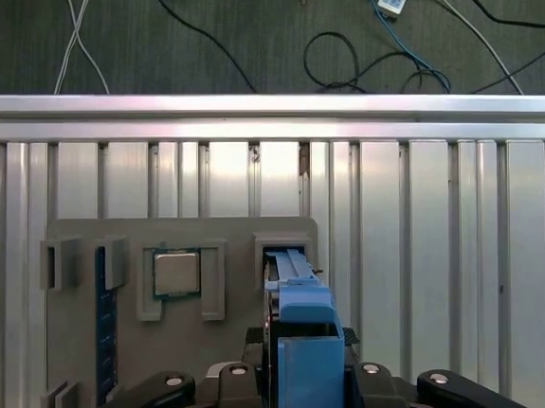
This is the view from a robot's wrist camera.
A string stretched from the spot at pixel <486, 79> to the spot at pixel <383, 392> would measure 131 cm.
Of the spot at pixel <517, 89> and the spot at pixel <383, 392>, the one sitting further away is the spot at pixel <517, 89>.
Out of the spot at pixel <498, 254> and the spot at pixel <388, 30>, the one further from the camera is the spot at pixel <388, 30>.
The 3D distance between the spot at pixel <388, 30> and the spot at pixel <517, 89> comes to 45 cm.
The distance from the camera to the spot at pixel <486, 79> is 115 cm.
